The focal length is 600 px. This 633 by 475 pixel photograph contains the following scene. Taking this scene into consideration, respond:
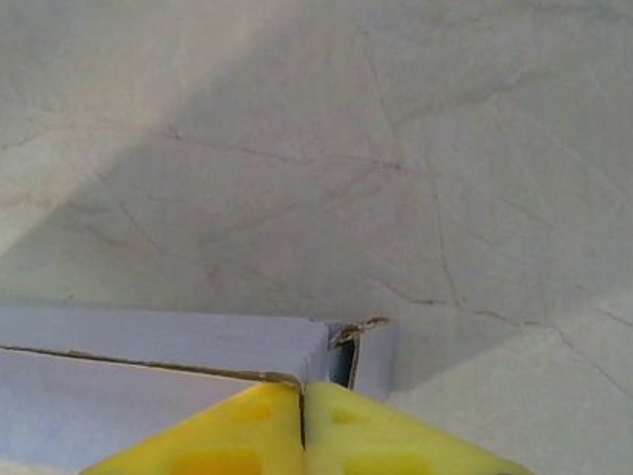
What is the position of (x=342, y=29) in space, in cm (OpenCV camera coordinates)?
(1.1, -8.7, 24.6)

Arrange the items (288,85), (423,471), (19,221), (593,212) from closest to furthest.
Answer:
(423,471), (593,212), (288,85), (19,221)

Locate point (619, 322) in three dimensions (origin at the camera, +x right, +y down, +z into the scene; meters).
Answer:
(0.110, 0.030, 0.225)

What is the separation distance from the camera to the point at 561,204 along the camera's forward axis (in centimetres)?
22.9

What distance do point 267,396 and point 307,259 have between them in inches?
6.35

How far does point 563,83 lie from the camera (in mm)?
230

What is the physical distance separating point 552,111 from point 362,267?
0.095 meters

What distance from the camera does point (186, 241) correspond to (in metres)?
0.257

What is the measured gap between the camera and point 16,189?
0.274 m

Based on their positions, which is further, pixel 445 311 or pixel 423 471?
pixel 445 311

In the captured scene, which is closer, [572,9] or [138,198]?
[572,9]

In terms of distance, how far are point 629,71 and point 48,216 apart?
0.250 m

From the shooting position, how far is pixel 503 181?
0.233m

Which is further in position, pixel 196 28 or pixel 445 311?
pixel 196 28

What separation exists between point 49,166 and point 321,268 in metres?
0.135

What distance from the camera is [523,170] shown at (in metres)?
0.232

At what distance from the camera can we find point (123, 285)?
26.2 centimetres

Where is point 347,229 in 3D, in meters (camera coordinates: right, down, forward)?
(0.012, -0.004, 0.244)

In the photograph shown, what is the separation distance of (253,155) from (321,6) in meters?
0.069

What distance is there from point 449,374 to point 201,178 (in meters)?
0.128

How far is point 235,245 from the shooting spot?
0.253 metres

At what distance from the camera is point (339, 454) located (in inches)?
2.83

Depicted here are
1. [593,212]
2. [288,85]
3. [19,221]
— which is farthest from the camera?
[19,221]
